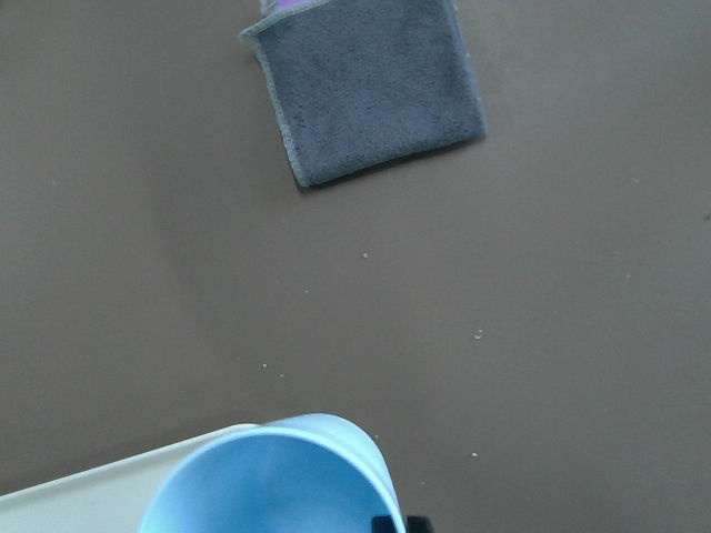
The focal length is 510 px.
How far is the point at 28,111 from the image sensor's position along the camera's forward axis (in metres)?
0.38

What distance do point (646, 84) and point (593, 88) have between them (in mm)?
29

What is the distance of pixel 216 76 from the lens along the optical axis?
35.2 centimetres

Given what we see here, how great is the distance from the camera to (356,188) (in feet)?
1.08

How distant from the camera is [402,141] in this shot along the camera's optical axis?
31.7 cm

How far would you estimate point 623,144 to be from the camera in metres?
0.30

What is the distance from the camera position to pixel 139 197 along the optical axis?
0.35 metres

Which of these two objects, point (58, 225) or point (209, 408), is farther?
point (58, 225)

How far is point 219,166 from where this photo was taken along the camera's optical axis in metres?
0.34

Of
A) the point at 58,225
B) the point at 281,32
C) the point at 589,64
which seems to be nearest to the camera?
the point at 589,64

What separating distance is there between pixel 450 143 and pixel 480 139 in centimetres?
1.8

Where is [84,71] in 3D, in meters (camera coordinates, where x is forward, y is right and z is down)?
(0.370, -0.196, -0.140)

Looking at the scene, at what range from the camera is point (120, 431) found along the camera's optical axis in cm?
34.1

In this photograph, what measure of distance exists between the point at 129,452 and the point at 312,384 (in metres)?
0.13

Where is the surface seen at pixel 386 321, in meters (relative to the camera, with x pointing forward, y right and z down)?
(0.317, 0.018, 0.035)

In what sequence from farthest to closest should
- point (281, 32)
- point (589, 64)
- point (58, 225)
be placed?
1. point (58, 225)
2. point (281, 32)
3. point (589, 64)

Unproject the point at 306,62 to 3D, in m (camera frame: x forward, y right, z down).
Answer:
(0.333, -0.033, -0.131)

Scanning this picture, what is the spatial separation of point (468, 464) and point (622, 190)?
185 mm

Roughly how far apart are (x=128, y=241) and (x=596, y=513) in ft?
1.10

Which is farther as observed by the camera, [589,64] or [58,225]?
[58,225]

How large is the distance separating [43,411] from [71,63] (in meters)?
0.25

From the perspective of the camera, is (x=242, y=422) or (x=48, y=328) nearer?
(x=242, y=422)

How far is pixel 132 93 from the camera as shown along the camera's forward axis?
1.185 ft
